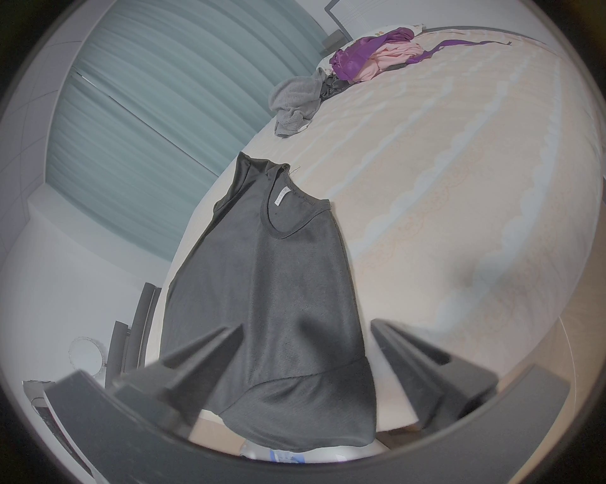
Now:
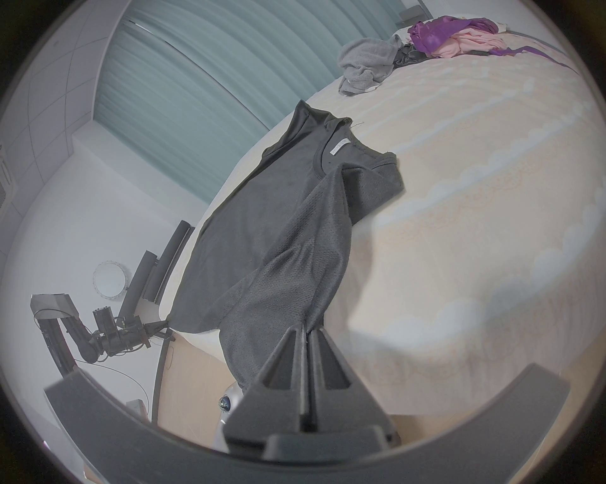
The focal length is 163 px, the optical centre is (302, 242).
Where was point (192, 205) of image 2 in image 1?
[153, 265]
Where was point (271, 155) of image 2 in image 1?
[222, 209]
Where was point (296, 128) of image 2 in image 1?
[240, 179]
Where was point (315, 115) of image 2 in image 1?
[256, 164]
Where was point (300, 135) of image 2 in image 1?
[245, 186]
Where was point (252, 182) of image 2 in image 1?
[208, 239]
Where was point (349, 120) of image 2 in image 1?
[287, 166]
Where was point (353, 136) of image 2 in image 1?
[292, 184]
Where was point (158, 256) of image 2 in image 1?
[129, 325]
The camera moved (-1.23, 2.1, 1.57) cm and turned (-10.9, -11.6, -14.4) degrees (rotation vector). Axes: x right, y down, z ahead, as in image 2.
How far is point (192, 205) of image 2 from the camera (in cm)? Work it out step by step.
In image 1: (153, 265)
Lens distortion: too large to triangulate
Estimated depth ≈ 219.4 cm
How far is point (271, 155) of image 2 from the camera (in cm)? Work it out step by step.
In image 1: (222, 209)
Lens distortion: too large to triangulate
Estimated depth ≈ 37.6 cm
